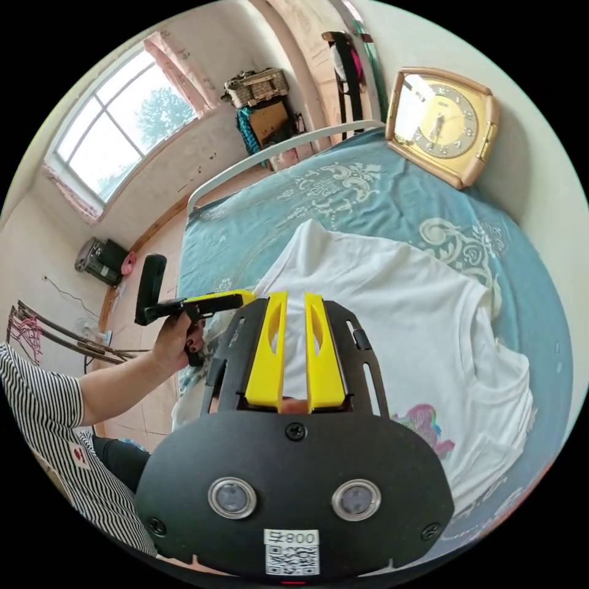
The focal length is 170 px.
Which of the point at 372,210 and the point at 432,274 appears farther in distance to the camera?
the point at 372,210

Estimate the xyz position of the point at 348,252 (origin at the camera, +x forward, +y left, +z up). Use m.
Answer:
(0.341, -0.112, 0.098)

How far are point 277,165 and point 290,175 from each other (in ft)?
5.24

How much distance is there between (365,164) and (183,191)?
3116mm

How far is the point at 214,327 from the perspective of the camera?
14.51 inches

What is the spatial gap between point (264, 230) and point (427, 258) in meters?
0.41

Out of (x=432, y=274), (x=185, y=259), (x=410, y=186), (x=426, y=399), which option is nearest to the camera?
(x=426, y=399)

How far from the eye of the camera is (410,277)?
0.27 m

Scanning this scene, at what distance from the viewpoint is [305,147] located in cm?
150.7

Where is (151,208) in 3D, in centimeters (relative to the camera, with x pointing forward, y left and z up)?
(220.5, 262.1, 164.2)

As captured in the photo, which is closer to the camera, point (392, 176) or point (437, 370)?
point (437, 370)

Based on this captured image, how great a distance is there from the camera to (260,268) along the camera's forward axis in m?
0.40

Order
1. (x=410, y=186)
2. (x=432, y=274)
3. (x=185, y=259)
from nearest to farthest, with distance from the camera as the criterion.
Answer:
1. (x=432, y=274)
2. (x=410, y=186)
3. (x=185, y=259)

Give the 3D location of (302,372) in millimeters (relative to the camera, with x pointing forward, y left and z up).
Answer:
(265, -13, -120)

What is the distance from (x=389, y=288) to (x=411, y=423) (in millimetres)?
233

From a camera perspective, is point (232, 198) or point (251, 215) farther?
point (232, 198)

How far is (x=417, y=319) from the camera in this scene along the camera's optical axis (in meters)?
0.24

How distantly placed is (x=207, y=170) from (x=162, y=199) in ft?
3.14

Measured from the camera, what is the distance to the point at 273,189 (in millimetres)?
537

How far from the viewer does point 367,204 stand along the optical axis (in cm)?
38.5

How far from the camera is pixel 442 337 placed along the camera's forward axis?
21.6 centimetres

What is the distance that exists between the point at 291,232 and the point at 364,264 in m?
0.21

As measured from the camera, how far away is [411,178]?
1.229 feet
